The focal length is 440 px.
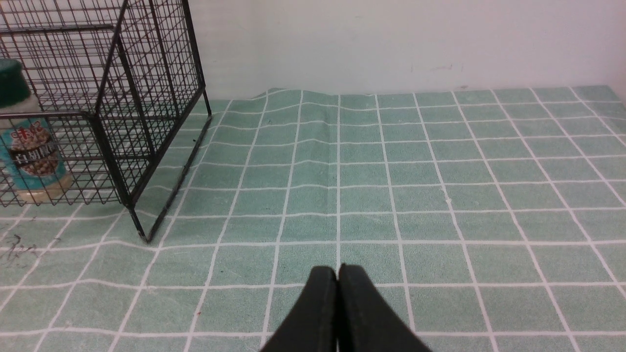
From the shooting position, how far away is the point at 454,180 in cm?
42.5

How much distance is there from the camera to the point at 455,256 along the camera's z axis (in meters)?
0.343

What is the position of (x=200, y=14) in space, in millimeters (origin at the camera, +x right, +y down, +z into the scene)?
(-146, -203, 533)

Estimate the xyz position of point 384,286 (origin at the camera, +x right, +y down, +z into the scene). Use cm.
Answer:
(4.5, 7.4, 32.1)

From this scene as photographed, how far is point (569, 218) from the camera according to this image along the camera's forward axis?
37.2 centimetres

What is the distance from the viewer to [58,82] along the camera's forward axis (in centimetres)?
57.5

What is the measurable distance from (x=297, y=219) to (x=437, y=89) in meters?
0.309

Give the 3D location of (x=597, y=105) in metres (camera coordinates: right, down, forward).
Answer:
(0.330, -0.094, 0.535)

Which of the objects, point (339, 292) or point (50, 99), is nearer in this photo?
point (339, 292)

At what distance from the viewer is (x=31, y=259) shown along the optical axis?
36.3 centimetres

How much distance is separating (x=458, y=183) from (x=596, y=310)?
0.160 meters

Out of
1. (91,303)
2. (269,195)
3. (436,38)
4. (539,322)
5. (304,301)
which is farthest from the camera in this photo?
(436,38)

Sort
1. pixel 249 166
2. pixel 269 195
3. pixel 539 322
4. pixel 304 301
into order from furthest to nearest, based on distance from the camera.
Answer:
pixel 249 166
pixel 269 195
pixel 539 322
pixel 304 301

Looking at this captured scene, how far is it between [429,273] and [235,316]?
0.143 meters

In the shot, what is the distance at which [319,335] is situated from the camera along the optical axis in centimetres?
8.1

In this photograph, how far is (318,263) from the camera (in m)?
0.343

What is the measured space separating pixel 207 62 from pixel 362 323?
1.775 feet

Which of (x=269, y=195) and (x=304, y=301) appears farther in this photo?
(x=269, y=195)

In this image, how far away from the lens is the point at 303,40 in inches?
21.66

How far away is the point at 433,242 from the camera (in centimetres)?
35.5

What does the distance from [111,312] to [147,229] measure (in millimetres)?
85

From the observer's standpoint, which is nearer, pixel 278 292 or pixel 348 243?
pixel 278 292

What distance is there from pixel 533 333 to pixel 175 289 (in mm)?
248
